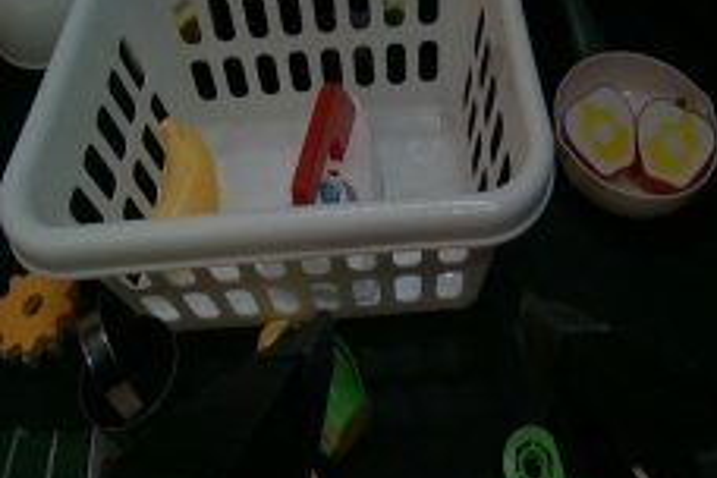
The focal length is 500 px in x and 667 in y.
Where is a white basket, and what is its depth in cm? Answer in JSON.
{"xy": [463, 149], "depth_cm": 39.1}
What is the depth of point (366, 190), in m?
0.346
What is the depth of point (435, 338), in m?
0.334
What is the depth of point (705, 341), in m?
0.328
